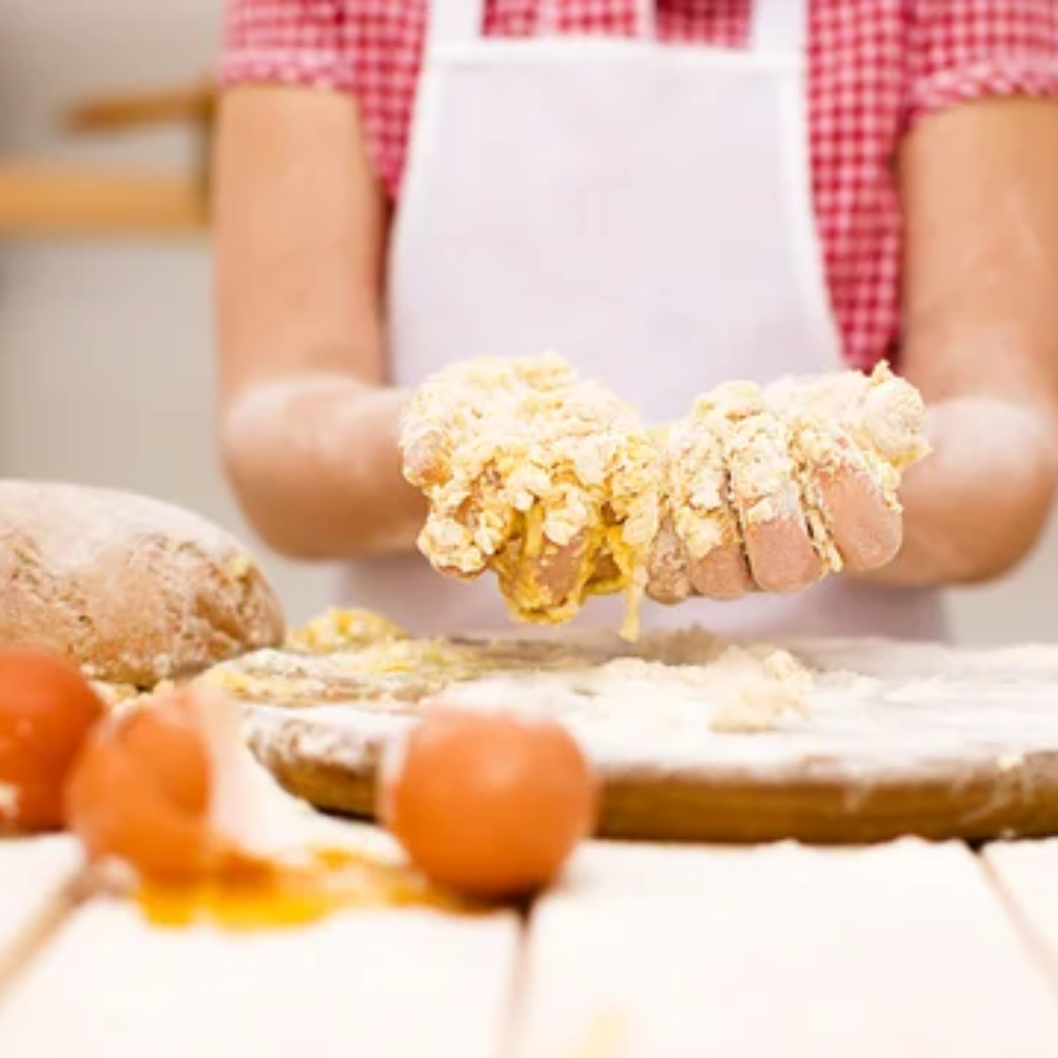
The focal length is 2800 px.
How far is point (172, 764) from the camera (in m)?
0.665
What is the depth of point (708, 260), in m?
1.211
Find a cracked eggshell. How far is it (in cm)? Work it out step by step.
Position in the image: (487, 800)
Endpoints: (381, 776), (593, 820)
Size in the image = √((593 - 381)² + (820 - 776)²) = 217 px
Real size ≈ 5.2 cm
Distance = focal length · real size / size in the image = 2800 · 5.2 / 217 = 67.1 cm
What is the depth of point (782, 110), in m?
1.206
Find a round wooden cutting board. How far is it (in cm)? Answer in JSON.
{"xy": [779, 773], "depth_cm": 72.7}
